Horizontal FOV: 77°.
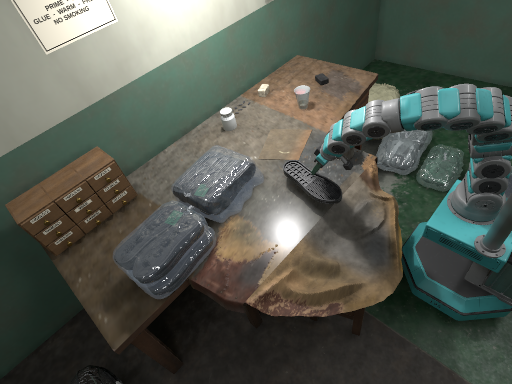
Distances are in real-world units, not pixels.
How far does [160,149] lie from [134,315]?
2.897 feet

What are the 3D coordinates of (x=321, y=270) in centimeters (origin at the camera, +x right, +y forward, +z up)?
(22.0, 108.2, -26.4)

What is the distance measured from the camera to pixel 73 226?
4.195 feet

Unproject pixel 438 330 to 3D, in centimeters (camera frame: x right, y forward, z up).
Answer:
(78.2, 137.8, -59.3)

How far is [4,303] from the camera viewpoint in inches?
55.73

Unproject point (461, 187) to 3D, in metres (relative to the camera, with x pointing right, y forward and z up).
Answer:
(0.760, 1.189, 0.017)

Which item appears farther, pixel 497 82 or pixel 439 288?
pixel 497 82

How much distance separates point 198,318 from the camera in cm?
159.6

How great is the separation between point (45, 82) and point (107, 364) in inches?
49.86

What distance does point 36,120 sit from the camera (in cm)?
120.9

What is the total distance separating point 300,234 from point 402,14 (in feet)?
7.697

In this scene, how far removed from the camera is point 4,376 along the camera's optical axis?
1.567m

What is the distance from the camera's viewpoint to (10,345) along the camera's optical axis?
152.3cm

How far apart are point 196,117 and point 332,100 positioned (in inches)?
28.79

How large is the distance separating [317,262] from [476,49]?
7.585 ft

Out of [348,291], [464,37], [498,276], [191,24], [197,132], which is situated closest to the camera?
[348,291]

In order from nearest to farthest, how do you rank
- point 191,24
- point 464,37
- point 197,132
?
point 191,24, point 197,132, point 464,37

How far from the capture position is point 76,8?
115.1 cm

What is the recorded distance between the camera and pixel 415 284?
4.624 ft

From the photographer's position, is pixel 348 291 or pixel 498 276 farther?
pixel 498 276

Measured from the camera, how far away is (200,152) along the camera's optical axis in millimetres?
1575

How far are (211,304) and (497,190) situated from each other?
1.306m

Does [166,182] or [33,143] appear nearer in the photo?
[33,143]
